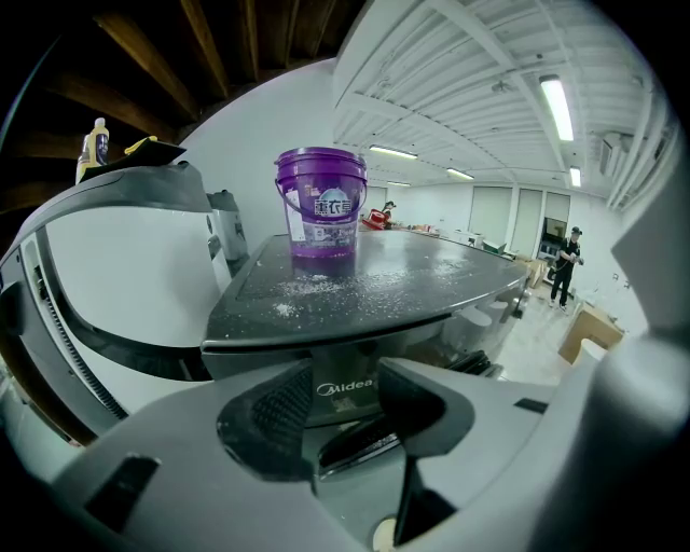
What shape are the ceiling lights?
They are long, narrow rectangles.
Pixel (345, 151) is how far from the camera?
0.214 meters
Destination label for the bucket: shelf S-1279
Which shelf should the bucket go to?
The bucket should go to shelf S-1279.
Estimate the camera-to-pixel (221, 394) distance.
0.050 meters
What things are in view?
Bucket, bottle, Midea appliance, white powder, person, cardboard box, ceiling lights
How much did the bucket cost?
I can't tell the bucket's price from the photo.
